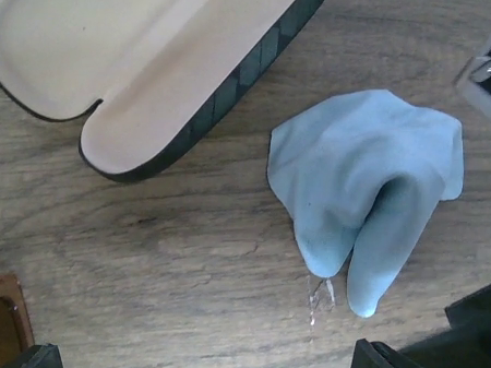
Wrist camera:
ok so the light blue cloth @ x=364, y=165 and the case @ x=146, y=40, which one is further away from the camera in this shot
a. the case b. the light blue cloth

a

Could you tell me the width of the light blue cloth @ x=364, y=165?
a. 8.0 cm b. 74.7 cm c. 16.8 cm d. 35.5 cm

a

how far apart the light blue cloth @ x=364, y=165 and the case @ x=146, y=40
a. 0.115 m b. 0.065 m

a

